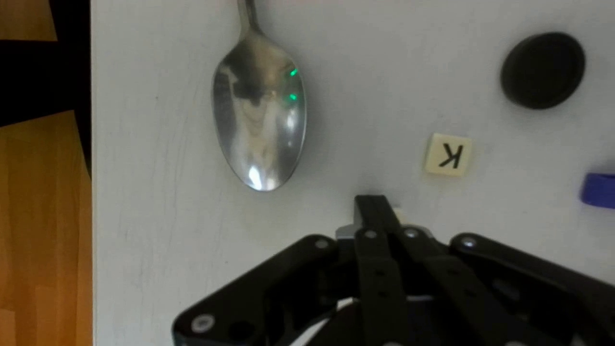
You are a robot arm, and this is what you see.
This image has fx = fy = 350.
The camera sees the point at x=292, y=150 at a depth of 14.7 cm.
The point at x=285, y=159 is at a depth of 14.6 cm.
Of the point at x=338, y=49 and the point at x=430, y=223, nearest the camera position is the point at x=338, y=49.
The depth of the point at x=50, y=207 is 85.8 cm.
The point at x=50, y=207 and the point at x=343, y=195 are 94.4 cm apart.
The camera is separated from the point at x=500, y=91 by 15.6 cm.
